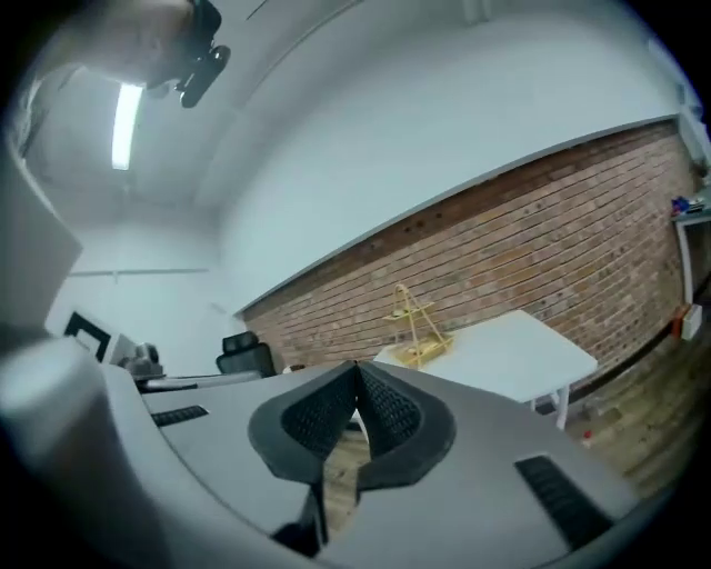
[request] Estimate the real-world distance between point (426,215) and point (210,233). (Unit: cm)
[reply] Approximately 307.2 cm
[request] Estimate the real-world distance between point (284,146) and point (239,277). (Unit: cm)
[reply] Approximately 156.7 cm
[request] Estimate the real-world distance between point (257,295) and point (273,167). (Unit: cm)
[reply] Approximately 131.5 cm
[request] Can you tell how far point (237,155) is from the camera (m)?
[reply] Approximately 1.566 m
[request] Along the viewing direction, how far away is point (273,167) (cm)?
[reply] Approximately 138.7 cm
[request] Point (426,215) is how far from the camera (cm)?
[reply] Approximately 87.5 cm
